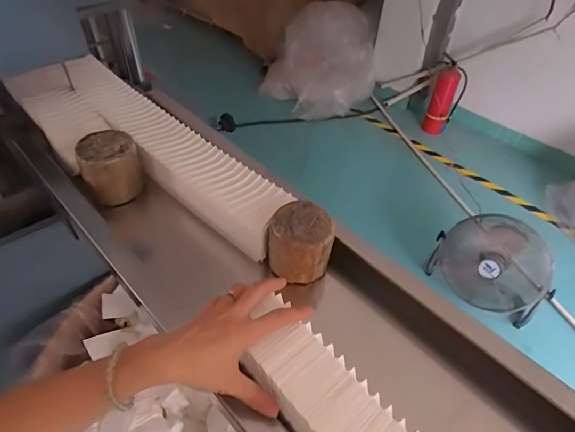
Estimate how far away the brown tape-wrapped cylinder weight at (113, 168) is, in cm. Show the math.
Edges: (101, 130), (120, 205)
Actual span: about 13.2 cm
Span in pixels = sqrt((120 - 101)^2 + (205 - 130)^2) = 77 px
Focal length: about 410 px
Depth = focal length * actual span / span in pixels = 410 * 13.2 / 77 = 70.3 cm
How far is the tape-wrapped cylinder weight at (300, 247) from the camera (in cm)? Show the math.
Edges: (300, 199), (300, 284)
Actual span: about 12.5 cm
Span in pixels = 284 - 199 = 85 px
Depth = focal length * actual span / span in pixels = 410 * 12.5 / 85 = 60.3 cm
